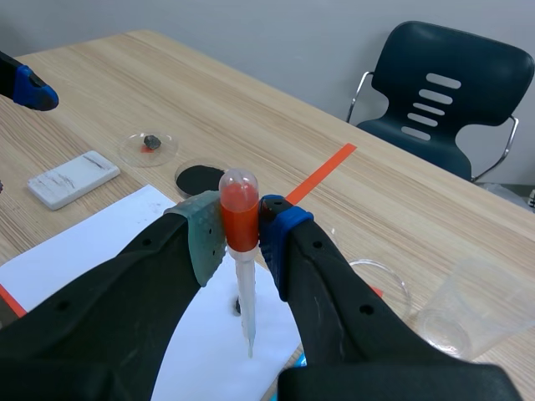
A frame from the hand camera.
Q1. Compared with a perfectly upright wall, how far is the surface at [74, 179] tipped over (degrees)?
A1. 90 deg

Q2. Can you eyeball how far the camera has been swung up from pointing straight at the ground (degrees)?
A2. 45 deg

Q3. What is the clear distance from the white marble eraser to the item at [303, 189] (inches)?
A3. 9.7 inches

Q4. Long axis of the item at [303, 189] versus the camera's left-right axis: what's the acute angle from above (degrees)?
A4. 52 deg

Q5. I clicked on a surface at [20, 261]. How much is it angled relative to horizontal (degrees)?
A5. 0 deg

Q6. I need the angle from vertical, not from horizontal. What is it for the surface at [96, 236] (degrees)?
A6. 90 deg

